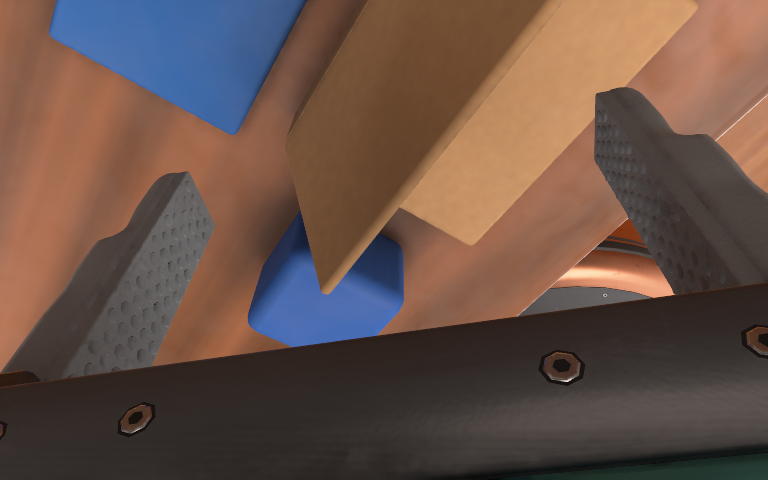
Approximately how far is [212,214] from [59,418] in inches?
8.71

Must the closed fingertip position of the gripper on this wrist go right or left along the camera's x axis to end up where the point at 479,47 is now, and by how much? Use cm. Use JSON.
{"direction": "right", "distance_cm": 2.3}

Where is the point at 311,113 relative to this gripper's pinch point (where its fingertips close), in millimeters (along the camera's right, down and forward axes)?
(-29, -28, 58)

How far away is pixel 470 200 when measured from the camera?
0.240m

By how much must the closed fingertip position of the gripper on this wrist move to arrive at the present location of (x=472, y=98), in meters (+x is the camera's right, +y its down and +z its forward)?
(0.021, -0.014, -0.017)

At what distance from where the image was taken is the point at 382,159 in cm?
16.1

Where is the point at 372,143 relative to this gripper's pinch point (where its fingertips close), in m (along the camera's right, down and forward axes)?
(-0.005, -0.009, 0.016)

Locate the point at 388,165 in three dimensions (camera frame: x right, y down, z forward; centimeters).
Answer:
(0.1, -2.2, 15.8)

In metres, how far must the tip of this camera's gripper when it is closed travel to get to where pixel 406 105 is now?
0.019

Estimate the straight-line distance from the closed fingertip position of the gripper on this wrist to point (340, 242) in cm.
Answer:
3.3

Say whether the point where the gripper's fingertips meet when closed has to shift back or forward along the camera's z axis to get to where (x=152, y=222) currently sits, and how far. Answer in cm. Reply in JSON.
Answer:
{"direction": "back", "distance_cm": 1.8}

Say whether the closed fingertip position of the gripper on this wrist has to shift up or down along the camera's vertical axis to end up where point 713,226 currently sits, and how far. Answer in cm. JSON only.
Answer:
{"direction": "down", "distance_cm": 1.9}

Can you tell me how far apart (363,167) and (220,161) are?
0.120 metres

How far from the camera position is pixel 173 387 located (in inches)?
2.71

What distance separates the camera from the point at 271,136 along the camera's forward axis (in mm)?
254

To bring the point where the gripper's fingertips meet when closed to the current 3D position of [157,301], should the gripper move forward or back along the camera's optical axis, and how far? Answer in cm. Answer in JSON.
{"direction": "back", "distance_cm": 2.4}

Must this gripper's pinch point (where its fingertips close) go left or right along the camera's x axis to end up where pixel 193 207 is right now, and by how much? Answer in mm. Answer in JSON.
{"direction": "left", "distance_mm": 55}

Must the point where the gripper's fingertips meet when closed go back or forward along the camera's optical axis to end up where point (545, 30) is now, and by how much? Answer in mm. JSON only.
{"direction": "forward", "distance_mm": 44}

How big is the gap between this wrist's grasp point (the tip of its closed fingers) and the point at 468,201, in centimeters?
9.6

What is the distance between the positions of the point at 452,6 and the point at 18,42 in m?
0.193
